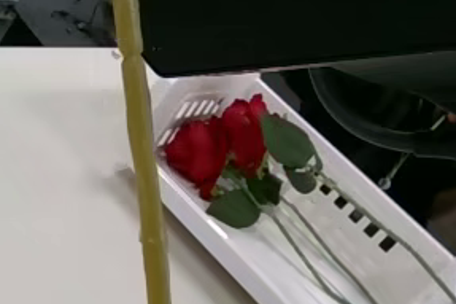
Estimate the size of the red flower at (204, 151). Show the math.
Real span ≈ 7.0 cm
Edges: (182, 175), (225, 130)
Span in the image = √((225 − 182)² + (175 − 130)²) = 62 px
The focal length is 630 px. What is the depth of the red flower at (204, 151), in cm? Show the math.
Distance from the camera = focal length × real span ÷ span in the image = 630 × 7.0 ÷ 62 = 71.1 cm
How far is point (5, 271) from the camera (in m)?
0.440
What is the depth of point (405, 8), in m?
0.104
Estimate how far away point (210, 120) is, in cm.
72.2
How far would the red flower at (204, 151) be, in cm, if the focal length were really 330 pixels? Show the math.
Distance from the camera = focal length × real span ÷ span in the image = 330 × 7.0 ÷ 62 = 37.3 cm
